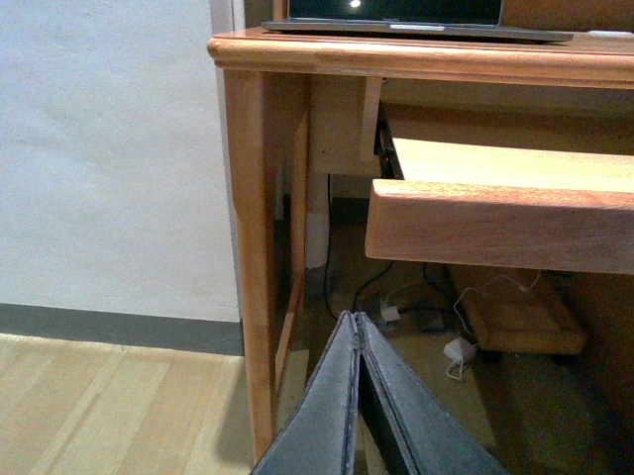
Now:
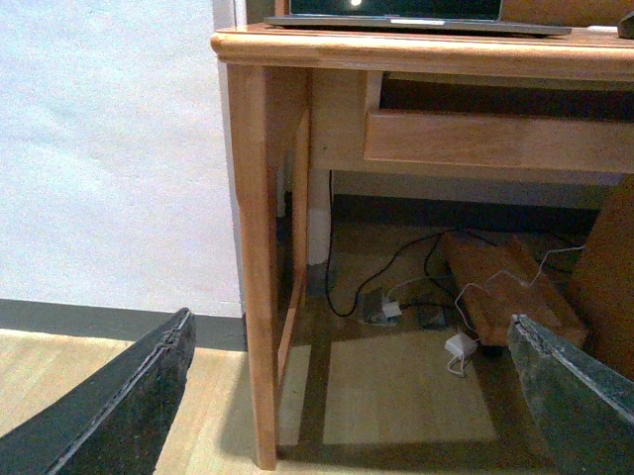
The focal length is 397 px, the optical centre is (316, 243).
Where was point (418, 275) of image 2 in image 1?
[417, 279]
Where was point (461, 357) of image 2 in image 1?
[460, 362]
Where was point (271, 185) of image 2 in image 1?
[269, 191]
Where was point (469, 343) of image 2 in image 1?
[467, 348]
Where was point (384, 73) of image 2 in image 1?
[383, 79]
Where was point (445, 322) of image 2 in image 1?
[444, 326]
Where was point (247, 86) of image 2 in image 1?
[244, 91]
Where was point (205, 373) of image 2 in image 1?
[202, 378]
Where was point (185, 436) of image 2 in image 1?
[182, 443]
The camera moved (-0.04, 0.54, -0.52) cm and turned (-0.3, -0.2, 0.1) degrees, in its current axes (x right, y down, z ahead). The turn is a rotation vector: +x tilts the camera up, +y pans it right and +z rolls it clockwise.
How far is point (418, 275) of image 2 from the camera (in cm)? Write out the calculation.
In image 1: (417, 279)
Lens distortion: small
Corrected for the turn = (417, 279) rotated by (0.3, 0.2, -0.1) degrees = (418, 277)
Parallax in y = 277 - 275 = 2 px, too small to triangulate
Estimated depth: about 129.2 cm
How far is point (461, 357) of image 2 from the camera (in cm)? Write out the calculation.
In image 1: (460, 362)
Lens distortion: small
Corrected for the turn = (460, 362) rotated by (0.3, 0.2, -0.1) degrees = (462, 360)
Parallax in y = 360 - 357 = 3 px, too small to triangulate
Estimated depth: about 97.0 cm
